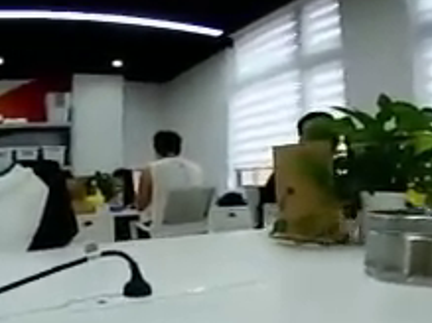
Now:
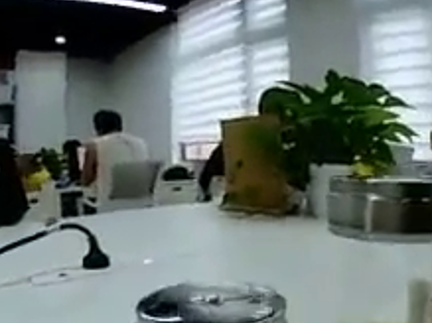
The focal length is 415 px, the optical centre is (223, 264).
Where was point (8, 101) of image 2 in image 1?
[65, 123]
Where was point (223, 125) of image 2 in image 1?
[275, 151]
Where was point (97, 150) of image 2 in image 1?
[152, 174]
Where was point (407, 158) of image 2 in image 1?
out of view
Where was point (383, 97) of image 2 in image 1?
out of view
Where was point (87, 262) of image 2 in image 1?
[128, 290]
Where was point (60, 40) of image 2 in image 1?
[117, 63]
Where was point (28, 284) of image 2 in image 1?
[70, 309]
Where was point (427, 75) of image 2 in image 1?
out of view
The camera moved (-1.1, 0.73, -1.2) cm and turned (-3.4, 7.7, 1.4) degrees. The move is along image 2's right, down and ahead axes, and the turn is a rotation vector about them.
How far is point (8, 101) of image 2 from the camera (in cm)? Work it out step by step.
Same point in image 1: (65, 123)
Lens distortion: too large to triangulate
Estimated depth ≈ 420.0 cm
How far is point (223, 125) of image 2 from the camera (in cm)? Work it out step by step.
Same point in image 1: (275, 151)
Lens distortion: too large to triangulate
Estimated depth ≈ 107.5 cm
